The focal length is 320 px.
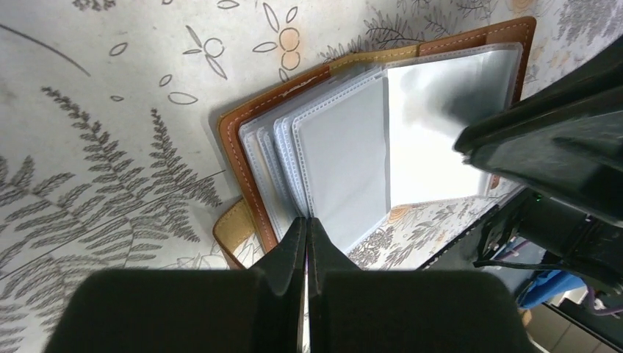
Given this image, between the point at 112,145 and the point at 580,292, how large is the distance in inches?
61.19

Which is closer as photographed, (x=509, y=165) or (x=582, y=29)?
(x=509, y=165)

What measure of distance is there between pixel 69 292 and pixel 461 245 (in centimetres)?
35.5

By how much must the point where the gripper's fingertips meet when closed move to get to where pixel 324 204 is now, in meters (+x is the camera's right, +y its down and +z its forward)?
(0.008, -0.007, 0.001)

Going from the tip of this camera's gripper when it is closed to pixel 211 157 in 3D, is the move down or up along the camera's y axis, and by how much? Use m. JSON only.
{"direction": "up", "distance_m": 0.028}

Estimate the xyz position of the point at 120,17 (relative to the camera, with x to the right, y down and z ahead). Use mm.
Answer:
(-56, -47, 91)

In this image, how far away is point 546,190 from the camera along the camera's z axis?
147 millimetres

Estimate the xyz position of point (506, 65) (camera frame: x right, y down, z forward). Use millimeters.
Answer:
(99, -59, 160)

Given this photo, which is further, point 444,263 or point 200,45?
point 444,263

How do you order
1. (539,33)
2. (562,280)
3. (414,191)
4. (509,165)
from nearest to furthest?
(509,165), (414,191), (539,33), (562,280)

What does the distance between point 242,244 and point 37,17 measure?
112 millimetres

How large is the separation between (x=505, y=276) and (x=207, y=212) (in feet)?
1.964

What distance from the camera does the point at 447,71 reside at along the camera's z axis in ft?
0.508

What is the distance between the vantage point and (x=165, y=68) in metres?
0.103

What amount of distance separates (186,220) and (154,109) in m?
0.049

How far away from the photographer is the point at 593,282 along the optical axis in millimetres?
350

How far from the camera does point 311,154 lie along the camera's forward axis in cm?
13.2

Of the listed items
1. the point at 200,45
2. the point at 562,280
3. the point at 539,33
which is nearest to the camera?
the point at 200,45

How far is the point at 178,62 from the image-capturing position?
105 mm

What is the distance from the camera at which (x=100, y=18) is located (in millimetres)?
88

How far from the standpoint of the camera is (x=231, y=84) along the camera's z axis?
0.119 meters

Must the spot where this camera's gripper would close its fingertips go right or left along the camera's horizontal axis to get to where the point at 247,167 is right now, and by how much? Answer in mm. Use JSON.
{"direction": "left", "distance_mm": 25}

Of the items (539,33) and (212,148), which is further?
(539,33)

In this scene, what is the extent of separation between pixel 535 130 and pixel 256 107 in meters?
0.118

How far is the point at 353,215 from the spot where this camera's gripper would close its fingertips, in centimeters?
3.2

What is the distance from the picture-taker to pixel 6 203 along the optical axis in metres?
0.093

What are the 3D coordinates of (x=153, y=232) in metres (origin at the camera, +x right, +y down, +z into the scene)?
(-0.064, 0.021, 0.125)
